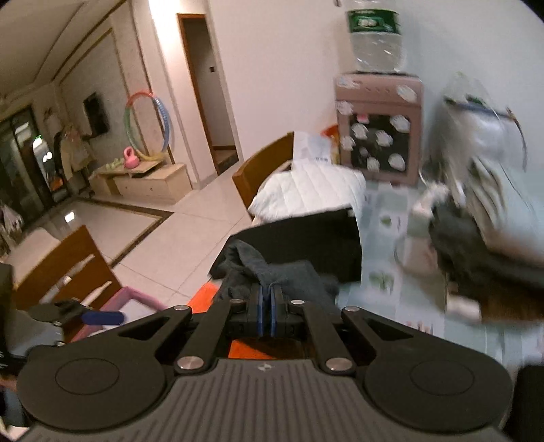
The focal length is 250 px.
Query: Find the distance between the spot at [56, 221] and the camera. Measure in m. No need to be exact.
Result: 3.24 m.
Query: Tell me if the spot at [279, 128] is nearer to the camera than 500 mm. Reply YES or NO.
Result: NO.
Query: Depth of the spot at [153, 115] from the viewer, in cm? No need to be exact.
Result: 243 cm.
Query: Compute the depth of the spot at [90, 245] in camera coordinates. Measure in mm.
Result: 676 mm.
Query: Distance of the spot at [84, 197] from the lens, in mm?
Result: 3680 mm.
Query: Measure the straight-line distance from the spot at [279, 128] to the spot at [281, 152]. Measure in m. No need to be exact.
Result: 0.22 m.
